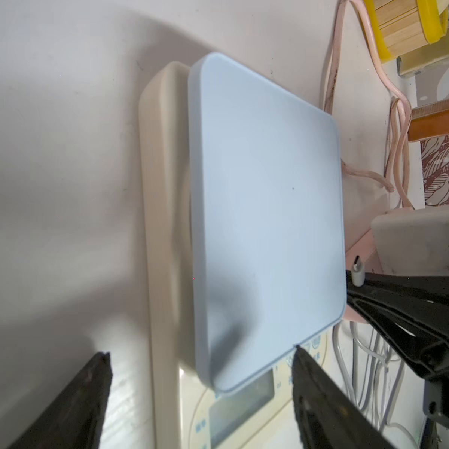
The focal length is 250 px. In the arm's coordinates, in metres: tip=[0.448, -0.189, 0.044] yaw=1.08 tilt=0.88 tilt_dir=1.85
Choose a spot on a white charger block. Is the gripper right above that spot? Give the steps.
White charger block: pixel (414, 241)
Where the gripper would land: (196, 362)
Gap right in the image ≈ 0.218 m
Gap up in the image ≈ 0.045 m
Image right, in the arm's axes = (cos(yaw), sin(yaw)) = (cos(1.08), sin(1.08)) = (0.471, 0.882)
Image up, in the arm's axes = (-sin(yaw), cos(yaw)) = (-0.882, 0.471)
Move = gap right × image right + gap up × image up = 0.218 × (0.471, 0.882) + 0.045 × (-0.882, 0.471) = (0.063, 0.213) m
Target = tip + move = (0.448, -0.189) + (0.063, 0.213) = (0.511, 0.024) m
Distance to move = √(0.063² + 0.213²) = 0.222 m
Lined up (within 0.02 m)? 0.222 ≥ 0.02, so no
